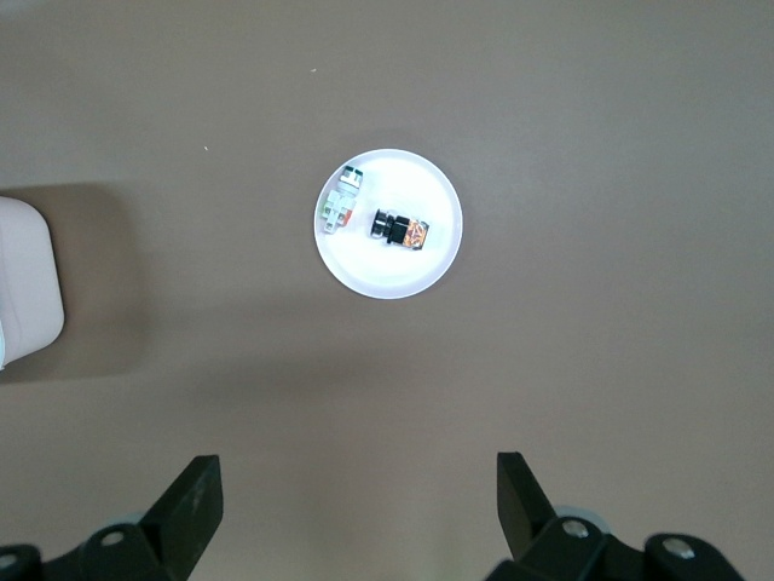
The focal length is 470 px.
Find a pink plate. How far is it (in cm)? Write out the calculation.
Position in the image: (390, 275)
Opposite edges: (388, 149), (388, 299)
Span in the image = 299 − 149 = 150 px
Physical span ≈ 18.6 cm
Depth = focal length × physical span / span in the image = 470 × 18.6 / 150 = 58.3 cm
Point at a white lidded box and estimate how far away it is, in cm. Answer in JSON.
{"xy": [28, 286], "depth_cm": 55.2}
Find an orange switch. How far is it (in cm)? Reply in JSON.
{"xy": [399, 229], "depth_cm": 56.9}
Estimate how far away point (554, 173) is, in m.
0.582
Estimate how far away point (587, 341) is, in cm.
60.8
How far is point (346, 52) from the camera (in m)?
0.570
